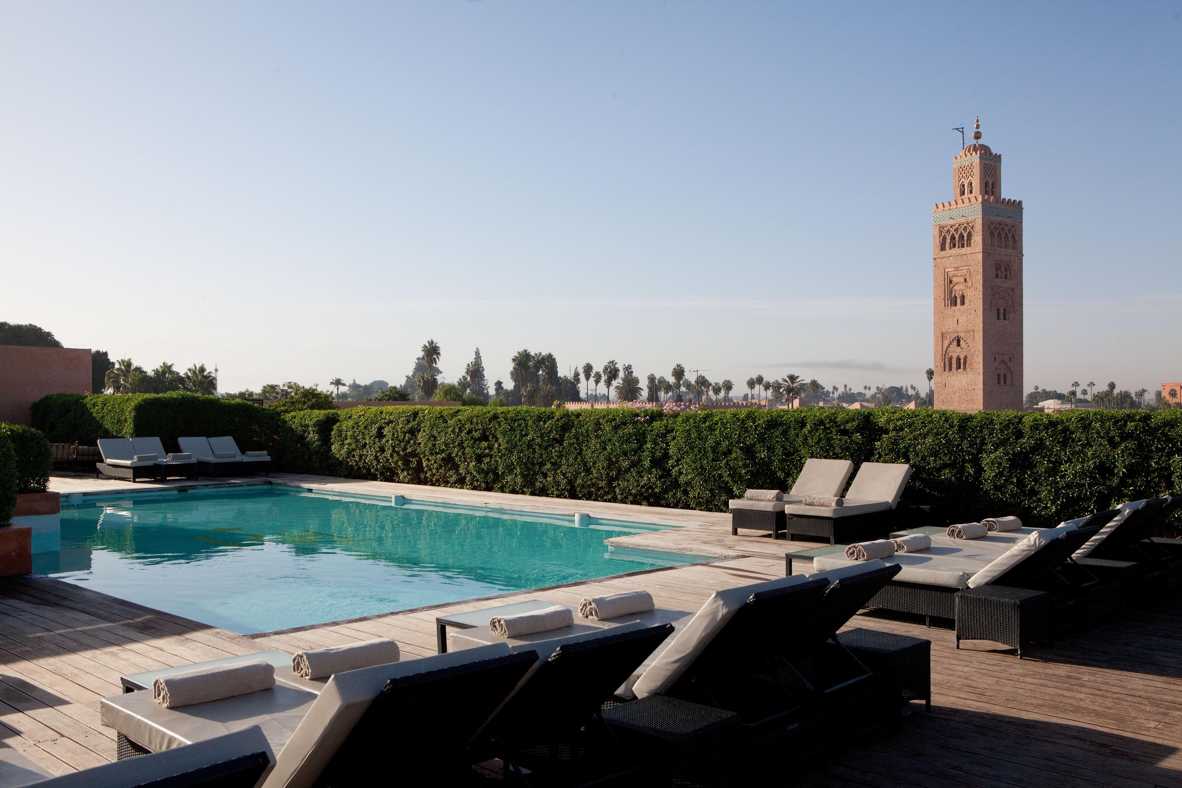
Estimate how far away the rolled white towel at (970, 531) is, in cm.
731.2
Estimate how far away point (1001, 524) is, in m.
7.62
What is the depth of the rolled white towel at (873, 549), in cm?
609.8
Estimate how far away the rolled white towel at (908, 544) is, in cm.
653.5
